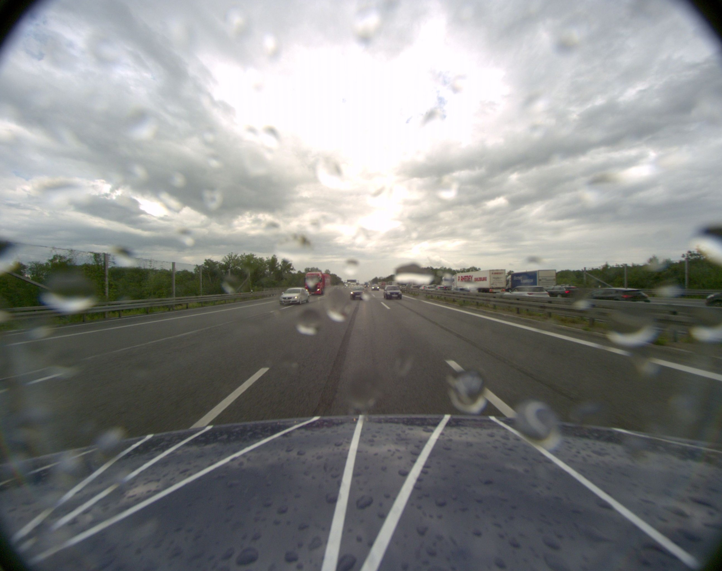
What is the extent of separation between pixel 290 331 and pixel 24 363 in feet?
21.0

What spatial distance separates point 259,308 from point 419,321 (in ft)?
43.5

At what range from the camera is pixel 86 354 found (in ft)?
22.2

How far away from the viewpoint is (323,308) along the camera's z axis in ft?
61.2

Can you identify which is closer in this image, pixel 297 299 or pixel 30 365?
pixel 30 365

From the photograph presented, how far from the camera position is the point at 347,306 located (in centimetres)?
1920

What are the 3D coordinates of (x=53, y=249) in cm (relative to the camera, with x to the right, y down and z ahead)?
(-1704, -214, 1397)

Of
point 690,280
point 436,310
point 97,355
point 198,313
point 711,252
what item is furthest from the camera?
point 711,252

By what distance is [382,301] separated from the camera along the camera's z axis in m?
23.7

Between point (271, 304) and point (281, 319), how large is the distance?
11620mm

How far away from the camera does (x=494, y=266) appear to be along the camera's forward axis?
38.9m

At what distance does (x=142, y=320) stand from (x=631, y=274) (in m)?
61.6

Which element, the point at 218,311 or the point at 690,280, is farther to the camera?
the point at 690,280

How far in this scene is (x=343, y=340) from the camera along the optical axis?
304 inches

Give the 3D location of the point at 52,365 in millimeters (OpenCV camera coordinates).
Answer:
(-7196, 1778, 5880)

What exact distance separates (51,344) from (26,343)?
46.8 inches

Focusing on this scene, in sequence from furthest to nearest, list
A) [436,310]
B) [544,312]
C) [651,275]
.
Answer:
1. [651,275]
2. [436,310]
3. [544,312]

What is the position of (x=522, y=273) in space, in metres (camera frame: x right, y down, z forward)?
(24.36, -2.24, 38.48)

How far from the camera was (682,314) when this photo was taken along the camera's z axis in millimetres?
5423

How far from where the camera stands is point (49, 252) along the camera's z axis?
1386 cm

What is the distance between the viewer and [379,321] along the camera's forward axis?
36.8 feet

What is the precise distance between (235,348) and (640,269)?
54.8 m

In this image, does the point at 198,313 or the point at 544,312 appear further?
the point at 198,313
